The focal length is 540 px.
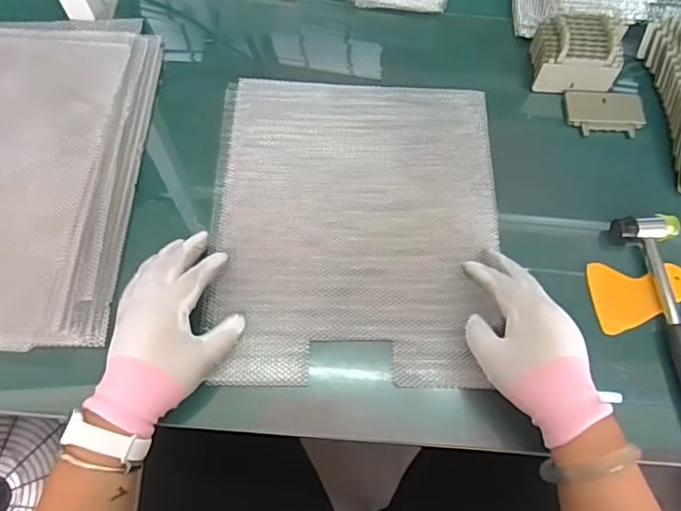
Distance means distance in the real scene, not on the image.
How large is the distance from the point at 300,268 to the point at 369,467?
2.461ft

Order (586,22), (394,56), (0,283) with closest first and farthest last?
(0,283)
(586,22)
(394,56)

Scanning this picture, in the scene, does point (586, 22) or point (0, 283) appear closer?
point (0, 283)

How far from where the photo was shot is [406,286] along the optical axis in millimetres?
502

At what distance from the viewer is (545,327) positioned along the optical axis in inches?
16.72

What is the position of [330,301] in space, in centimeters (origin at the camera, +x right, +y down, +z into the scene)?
(-0.9, 4.3, 50.2)

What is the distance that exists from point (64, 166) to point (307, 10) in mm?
820

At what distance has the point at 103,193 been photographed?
0.51 m

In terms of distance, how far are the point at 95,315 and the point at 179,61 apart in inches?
27.91

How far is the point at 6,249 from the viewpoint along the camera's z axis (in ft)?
1.57

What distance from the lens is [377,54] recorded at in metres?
1.24

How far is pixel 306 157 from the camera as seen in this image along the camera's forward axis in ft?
1.84

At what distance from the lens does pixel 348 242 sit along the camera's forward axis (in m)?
0.53

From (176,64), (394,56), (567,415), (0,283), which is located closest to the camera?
(567,415)

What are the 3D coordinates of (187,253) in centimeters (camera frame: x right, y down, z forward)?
(-13.7, -0.2, 48.3)

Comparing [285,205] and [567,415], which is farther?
[285,205]

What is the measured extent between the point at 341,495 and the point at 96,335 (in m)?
0.80

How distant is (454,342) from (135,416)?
0.891ft

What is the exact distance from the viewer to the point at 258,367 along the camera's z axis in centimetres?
47.4

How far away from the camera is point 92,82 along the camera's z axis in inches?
21.96

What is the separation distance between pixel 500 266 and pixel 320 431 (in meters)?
0.22

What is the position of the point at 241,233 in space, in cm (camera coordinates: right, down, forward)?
(-9.5, -2.1, 51.9)

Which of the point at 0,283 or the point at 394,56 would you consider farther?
the point at 394,56
